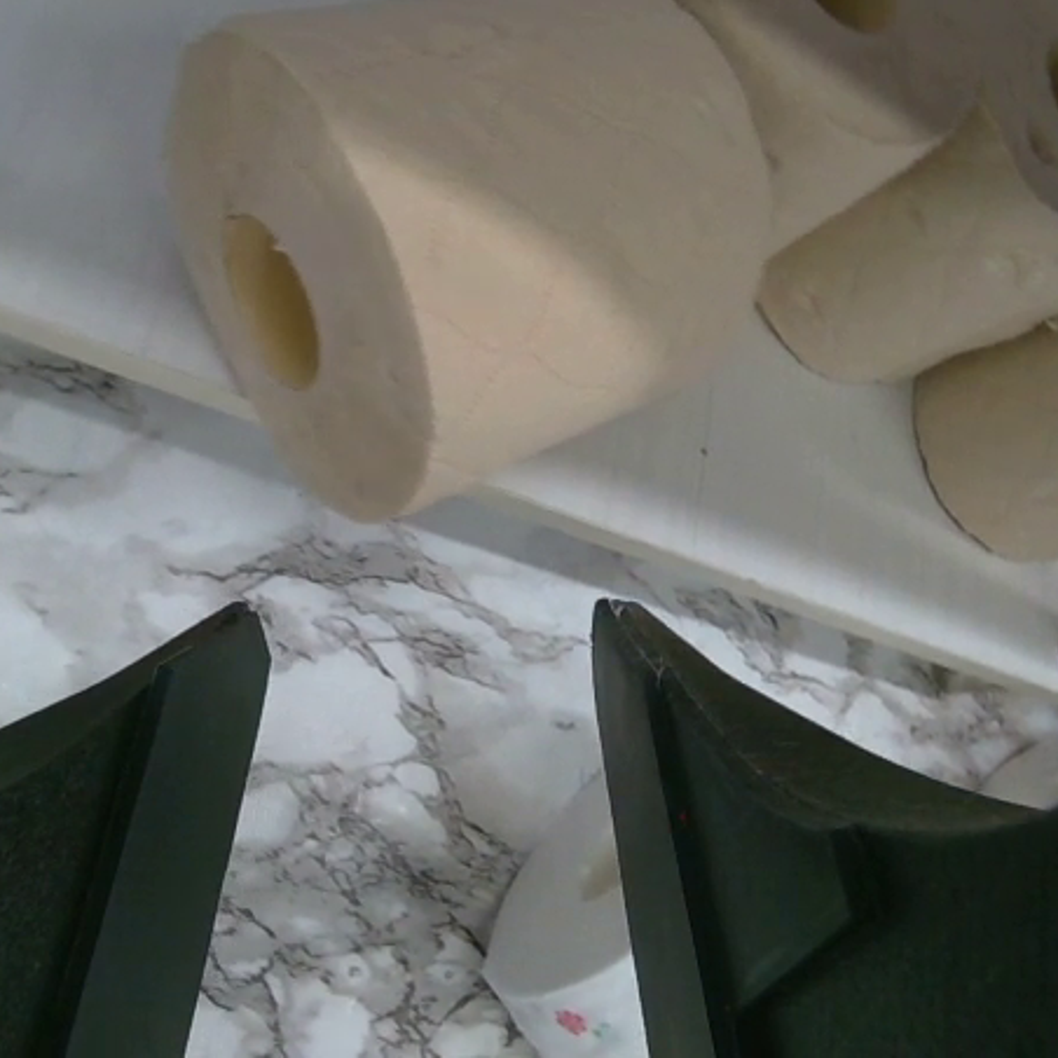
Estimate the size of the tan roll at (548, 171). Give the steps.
True size ≈ 14.1 cm
Endpoints: (209, 312), (741, 92)
Size in pixels = √((741 - 209)² + (312 - 92)²) = 576 px
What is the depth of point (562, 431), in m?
0.213
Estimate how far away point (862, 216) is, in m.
0.303
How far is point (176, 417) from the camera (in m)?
0.309
